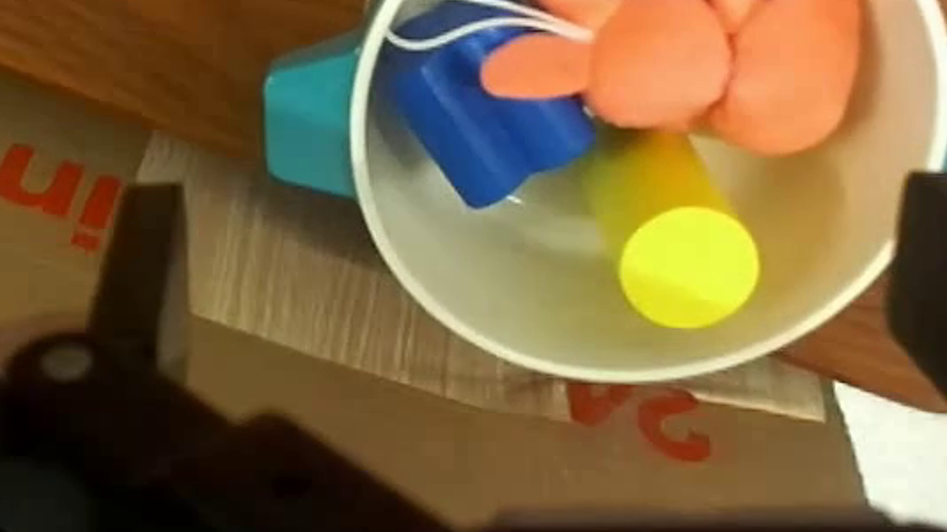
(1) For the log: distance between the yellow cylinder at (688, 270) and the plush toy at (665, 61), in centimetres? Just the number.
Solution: 4.6
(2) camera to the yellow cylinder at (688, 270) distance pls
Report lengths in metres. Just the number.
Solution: 0.278
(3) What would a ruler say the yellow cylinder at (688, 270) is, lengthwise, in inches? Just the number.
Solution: 1.9
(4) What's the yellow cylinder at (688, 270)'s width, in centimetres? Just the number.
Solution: 2.8
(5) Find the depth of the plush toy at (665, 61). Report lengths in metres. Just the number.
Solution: 0.288
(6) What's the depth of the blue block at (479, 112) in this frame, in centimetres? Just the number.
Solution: 29.8
